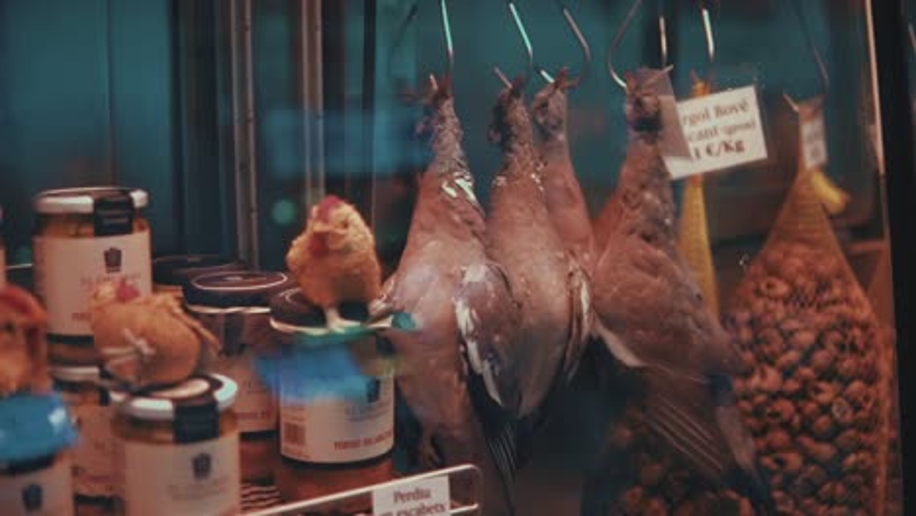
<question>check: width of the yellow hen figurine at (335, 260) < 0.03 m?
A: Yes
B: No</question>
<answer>B</answer>
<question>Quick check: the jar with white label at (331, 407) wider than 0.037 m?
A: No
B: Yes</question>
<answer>B</answer>
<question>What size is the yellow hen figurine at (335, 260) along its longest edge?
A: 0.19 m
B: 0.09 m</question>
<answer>B</answer>
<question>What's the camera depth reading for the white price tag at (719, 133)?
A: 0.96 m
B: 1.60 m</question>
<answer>B</answer>
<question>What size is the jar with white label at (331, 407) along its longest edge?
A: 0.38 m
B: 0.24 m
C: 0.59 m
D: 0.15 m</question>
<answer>D</answer>
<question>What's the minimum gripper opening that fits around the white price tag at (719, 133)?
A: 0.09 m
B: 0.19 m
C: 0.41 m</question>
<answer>A</answer>
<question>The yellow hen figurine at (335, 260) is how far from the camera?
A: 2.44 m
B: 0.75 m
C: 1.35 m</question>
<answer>C</answer>
